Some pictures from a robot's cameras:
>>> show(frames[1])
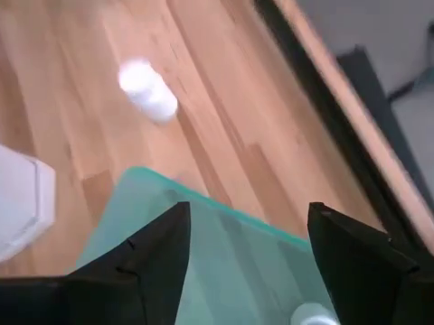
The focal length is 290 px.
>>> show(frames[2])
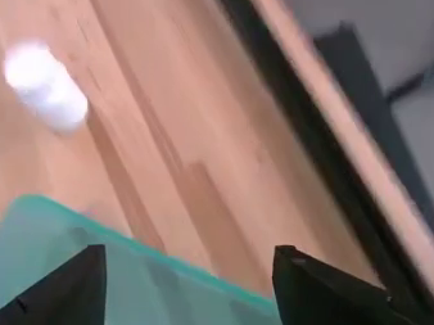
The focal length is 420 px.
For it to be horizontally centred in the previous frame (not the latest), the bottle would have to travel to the right.
